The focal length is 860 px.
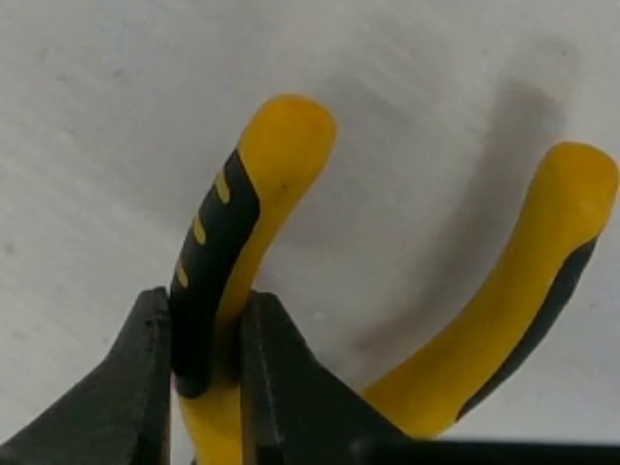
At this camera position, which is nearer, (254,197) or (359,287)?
(254,197)

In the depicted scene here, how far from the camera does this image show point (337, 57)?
140 millimetres

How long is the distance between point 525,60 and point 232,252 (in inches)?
2.21

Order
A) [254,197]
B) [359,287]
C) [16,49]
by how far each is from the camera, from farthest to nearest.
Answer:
[359,287] → [16,49] → [254,197]

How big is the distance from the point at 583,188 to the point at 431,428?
0.166 ft

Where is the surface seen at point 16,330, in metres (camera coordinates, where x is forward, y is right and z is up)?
(0.180, -0.063, -0.021)

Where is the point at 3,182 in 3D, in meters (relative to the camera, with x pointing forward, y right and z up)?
(0.158, -0.058, 0.010)

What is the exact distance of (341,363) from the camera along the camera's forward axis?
17.9 cm

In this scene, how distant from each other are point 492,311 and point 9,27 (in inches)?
3.74

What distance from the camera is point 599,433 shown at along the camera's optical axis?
0.612 feet

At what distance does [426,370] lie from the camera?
0.156m

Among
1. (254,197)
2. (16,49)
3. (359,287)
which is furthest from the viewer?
(359,287)

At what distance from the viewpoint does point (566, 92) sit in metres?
0.143

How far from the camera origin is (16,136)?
15.2 cm

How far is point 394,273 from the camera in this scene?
16.5 cm

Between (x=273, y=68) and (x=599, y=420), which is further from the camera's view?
(x=599, y=420)

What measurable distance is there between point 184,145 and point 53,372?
0.067 metres

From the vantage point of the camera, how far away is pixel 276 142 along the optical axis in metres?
0.120

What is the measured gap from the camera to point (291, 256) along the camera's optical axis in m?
0.164

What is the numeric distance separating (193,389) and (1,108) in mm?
61

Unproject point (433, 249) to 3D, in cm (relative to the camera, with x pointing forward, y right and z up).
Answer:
(16.1, 2.2, -0.3)

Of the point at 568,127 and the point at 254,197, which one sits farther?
the point at 568,127

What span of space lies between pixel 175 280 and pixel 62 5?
4.9 cm
